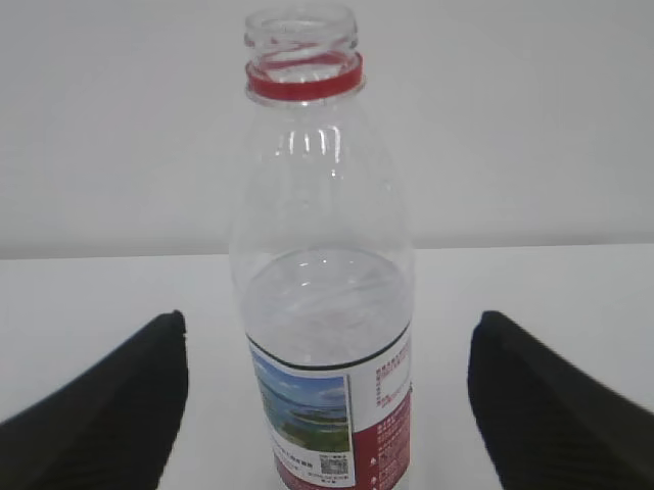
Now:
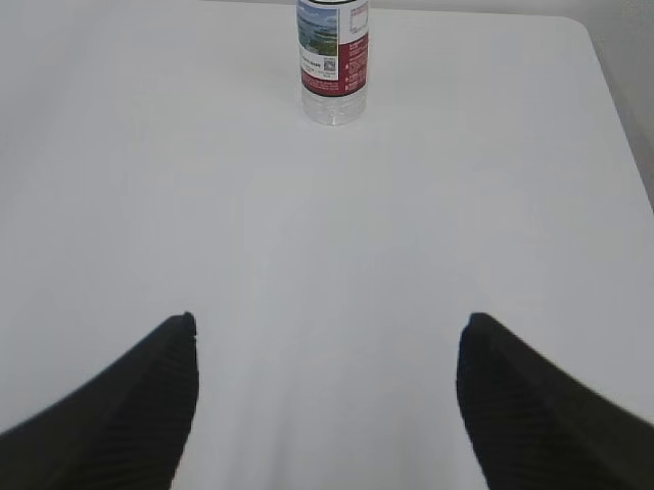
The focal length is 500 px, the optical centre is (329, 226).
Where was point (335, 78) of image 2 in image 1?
[349, 483]
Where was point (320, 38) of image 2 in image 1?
[307, 424]
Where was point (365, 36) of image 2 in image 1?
[407, 395]
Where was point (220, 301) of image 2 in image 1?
out of view
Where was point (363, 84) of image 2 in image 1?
[405, 468]
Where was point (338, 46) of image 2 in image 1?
[352, 435]
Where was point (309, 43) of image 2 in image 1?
[283, 427]
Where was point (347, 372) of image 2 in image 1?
out of view
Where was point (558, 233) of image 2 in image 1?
out of view
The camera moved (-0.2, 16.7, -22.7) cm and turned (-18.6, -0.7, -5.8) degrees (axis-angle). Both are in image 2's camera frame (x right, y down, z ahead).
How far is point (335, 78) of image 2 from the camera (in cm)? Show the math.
In image 1: (349, 483)
Lens distortion: small
Corrected for the turn = (349, 483) rotated by (18.6, 0.7, 5.8) degrees = (337, 303)
Disparity in y = 303 - 78 = 225 px
Pixels from centre = 303 - 226 = 77 px
Depth = (focal length * move down - pixels from centre * move ahead) / disparity = (500 * 16.7 - 77 * (-22.7)) / 225 = (8350 - (-1747.9)) / 225 = 10097.9 / 225 = 44.9 cm
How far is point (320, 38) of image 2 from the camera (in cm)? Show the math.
In image 1: (307, 424)
Lens distortion: small
Corrected for the turn = (307, 424) rotated by (18.6, 0.7, 5.8) degrees = (304, 250)
Disparity in y = 250 - 38 = 212 px
Pixels from centre = 250 - 226 = 24 px
Depth = (focal length * move down - pixels from centre * move ahead) / disparity = (500 * 16.7 - 24 * (-22.7)) / 212 = (8350 - (-544.8)) / 212 = 8894.8 / 212 = 42.0 cm
